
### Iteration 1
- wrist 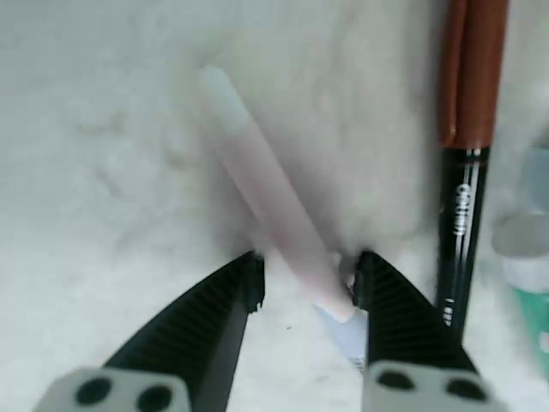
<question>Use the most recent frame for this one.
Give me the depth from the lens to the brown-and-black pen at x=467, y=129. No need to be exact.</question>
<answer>120 mm from the camera.</answer>

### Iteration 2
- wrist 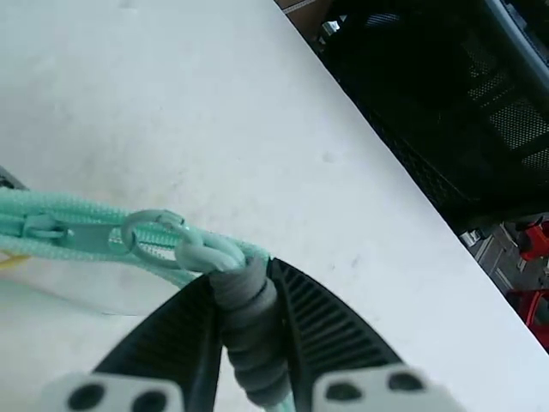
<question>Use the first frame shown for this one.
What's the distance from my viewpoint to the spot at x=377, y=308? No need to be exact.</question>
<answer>Looks like 110 mm.</answer>
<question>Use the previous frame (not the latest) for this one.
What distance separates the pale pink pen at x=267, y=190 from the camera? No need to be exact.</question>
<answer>About 127 mm from the camera.</answer>
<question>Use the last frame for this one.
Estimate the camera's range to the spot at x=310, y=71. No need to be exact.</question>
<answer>It's roughly 546 mm from the lens.</answer>
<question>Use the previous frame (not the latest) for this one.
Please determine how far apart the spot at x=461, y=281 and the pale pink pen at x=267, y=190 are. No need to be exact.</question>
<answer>Best guess: 80 mm.</answer>
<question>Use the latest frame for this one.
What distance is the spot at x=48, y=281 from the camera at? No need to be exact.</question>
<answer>The spot at x=48, y=281 sits about 300 mm away.</answer>
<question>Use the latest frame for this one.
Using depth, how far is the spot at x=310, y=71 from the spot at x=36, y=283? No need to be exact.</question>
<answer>Looks like 419 mm.</answer>
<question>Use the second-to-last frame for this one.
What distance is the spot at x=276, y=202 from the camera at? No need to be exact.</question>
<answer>Close to 129 mm.</answer>
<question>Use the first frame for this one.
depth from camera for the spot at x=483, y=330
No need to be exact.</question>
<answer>Roughly 163 mm from the viewpoint.</answer>
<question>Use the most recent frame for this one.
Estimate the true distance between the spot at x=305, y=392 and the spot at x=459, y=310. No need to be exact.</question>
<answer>Around 472 mm.</answer>
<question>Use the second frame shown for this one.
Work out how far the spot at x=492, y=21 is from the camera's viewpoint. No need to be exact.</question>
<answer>Around 464 mm.</answer>
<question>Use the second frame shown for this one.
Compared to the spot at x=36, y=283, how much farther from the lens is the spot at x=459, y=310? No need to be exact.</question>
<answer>Estimated 196 mm.</answer>
